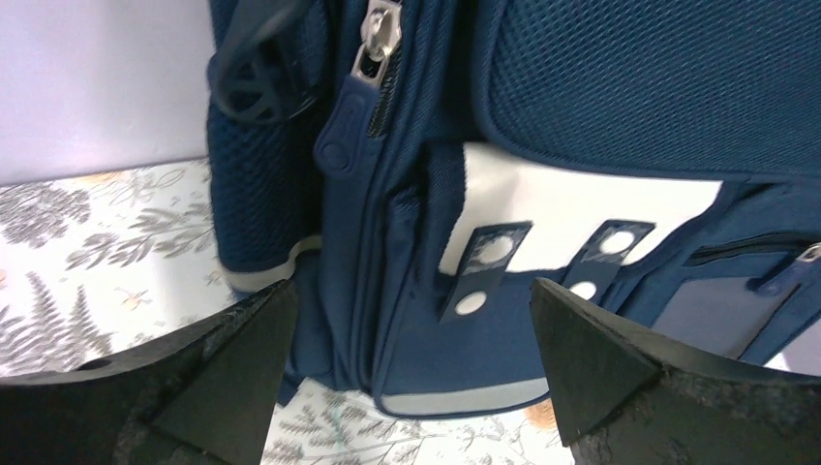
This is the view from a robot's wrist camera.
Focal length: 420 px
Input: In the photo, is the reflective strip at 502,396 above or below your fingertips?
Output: below
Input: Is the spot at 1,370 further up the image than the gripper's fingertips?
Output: no
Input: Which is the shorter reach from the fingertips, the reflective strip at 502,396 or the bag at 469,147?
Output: the bag
